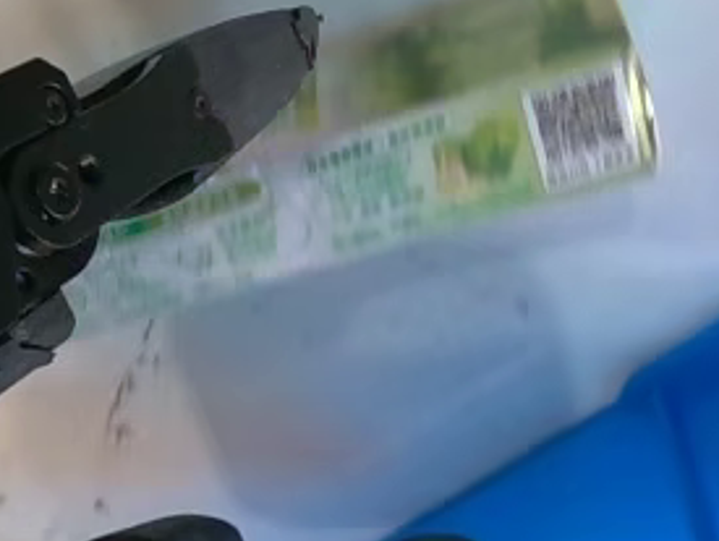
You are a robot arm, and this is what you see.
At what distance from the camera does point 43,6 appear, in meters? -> Along the camera's viewing axis, point 43,6 is 0.210 m out.
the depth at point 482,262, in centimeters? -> Measured from the camera, point 482,262 is 24.3 cm away.
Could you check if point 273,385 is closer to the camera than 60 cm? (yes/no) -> Yes.
